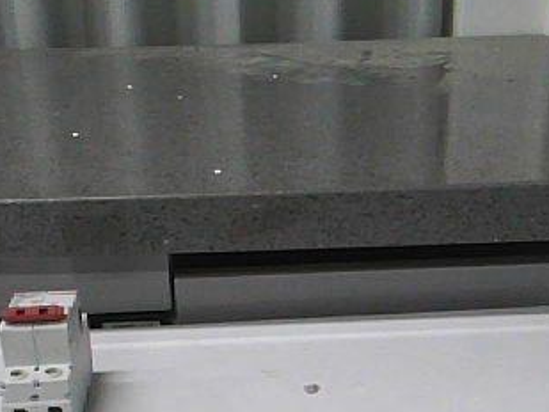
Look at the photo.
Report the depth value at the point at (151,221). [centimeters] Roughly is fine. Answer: 55
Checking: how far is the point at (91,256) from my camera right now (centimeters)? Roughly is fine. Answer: 57
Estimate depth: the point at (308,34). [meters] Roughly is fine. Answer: 1.10
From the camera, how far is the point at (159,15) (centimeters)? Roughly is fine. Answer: 109
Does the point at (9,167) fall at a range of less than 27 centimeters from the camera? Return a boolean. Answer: false
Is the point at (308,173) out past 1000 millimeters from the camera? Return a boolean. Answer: false
